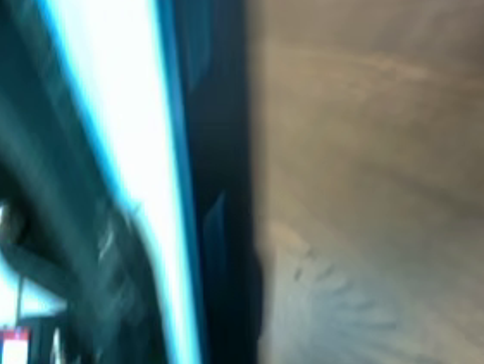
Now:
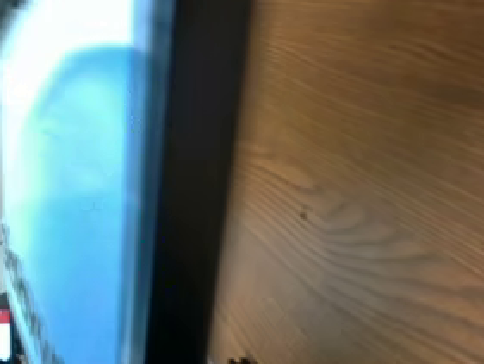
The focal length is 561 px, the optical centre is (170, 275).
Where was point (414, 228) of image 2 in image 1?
[384, 300]
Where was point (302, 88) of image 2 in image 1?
[307, 164]
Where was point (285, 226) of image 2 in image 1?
[283, 284]
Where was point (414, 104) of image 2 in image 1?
[393, 193]
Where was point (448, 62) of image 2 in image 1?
[421, 163]
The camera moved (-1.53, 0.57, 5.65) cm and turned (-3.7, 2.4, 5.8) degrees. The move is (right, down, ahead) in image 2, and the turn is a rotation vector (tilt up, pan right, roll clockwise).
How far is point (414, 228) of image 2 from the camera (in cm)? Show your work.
Same point in image 1: (384, 300)
Lens distortion: small
With the camera's turn undone = (384, 300) rotated by (3.7, -2.4, -5.8) degrees = (357, 243)
Shift in x = 357 - 414 = -57 px
Pixels from centre = 357 - 170 = 187 px
Depth = (focal length * move right - pixels from centre * move ahead) / shift = (561 * (-1.53) - 187 * 5.65) / (-57) = (-858.33 - 1056.55) / (-57) = -1914.88 / (-57) = 33.6 cm
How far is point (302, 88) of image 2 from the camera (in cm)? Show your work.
Same point in image 1: (307, 164)
Lens distortion: small
With the camera's turn undone = (307, 164) rotated by (3.7, -2.4, -5.8) degrees = (271, 115)
Shift in x = 271 - 302 = -31 px
Pixels from centre = 271 - 170 = 101 px
Depth = (focal length * move right - pixels from centre * move ahead) / shift = (561 * (-1.53) - 101 * 5.65) / (-31) = (-858.33 - 570.65) / (-31) = -1428.98 / (-31) = 46.1 cm
